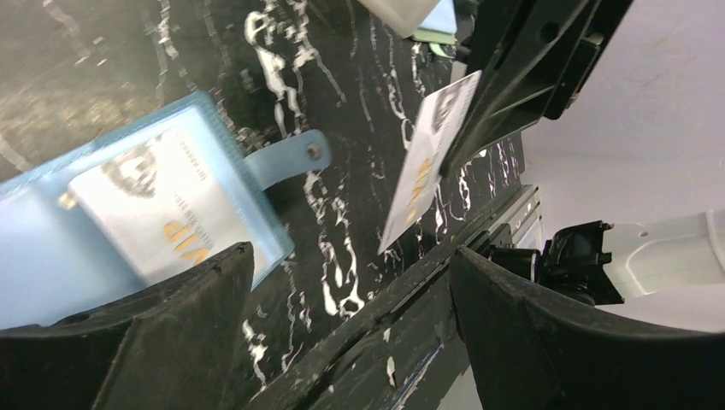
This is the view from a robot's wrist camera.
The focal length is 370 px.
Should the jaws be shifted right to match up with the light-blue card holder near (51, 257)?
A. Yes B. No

B. No

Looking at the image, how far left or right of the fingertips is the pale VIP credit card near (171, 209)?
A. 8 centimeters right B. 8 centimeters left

B. 8 centimeters left

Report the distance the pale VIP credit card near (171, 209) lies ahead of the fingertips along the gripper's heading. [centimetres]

3 centimeters

